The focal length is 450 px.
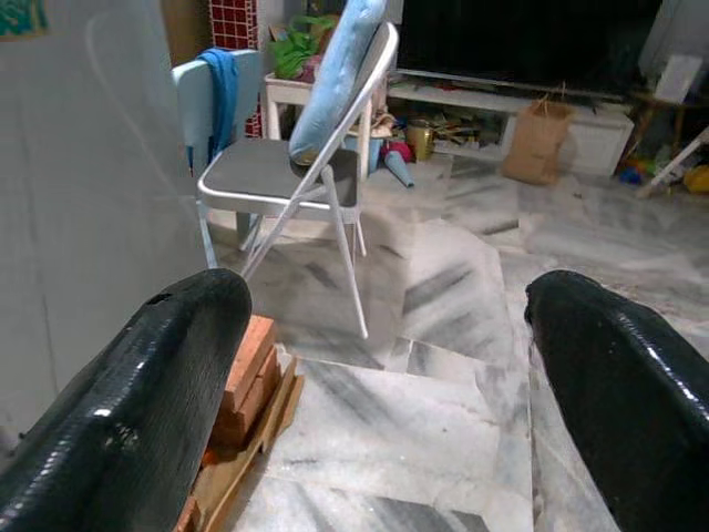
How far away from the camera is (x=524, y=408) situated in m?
1.099

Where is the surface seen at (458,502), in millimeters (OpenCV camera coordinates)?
(208, 490, 906)

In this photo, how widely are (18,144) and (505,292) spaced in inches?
53.08

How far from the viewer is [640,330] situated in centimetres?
7.0

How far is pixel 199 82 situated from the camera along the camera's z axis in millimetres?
1073

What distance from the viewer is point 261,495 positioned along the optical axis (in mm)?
897

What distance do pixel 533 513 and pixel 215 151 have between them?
3.722ft

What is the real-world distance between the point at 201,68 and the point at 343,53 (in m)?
0.340

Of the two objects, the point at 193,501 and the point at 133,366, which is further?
the point at 193,501

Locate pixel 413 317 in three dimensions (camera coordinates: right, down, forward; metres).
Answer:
(0.174, 0.171, 1.343)

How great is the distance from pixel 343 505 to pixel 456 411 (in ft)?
1.145

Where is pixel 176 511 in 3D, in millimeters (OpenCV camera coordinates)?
(-30, 42, 74)

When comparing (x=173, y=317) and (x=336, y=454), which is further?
(x=336, y=454)

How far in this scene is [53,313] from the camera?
46.6cm

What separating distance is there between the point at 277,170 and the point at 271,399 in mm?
562

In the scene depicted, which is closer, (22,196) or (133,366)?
(133,366)

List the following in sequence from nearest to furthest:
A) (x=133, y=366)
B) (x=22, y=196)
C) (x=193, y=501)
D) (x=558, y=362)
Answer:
(x=133, y=366), (x=558, y=362), (x=22, y=196), (x=193, y=501)

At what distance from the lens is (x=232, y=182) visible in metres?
1.082

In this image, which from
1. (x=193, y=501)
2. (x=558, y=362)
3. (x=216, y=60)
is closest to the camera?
(x=558, y=362)

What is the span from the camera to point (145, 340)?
66 millimetres

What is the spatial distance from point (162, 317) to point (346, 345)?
118.5 cm

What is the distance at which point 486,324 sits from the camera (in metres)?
1.336

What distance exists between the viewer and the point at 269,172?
44.77 inches
